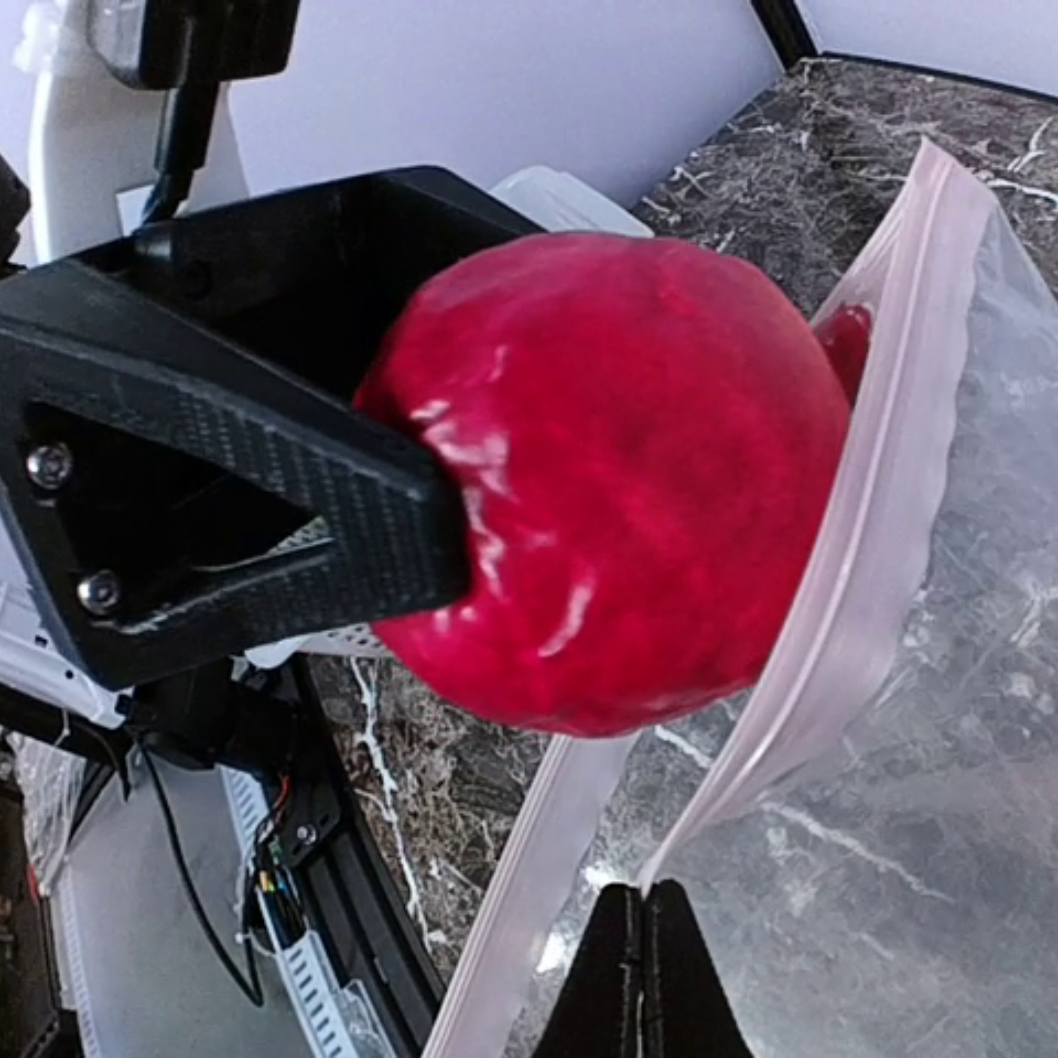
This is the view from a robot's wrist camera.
Q1. How far is the red fruit @ (629, 402) from where the picture was taken?
(1) 7.5 centimeters
(2) 12.8 centimeters
A1. 1

Q2. How much jaw opening does the red fruit @ (629, 402) require?
(1) 8.4 centimeters
(2) 5.0 centimeters
A2. 2

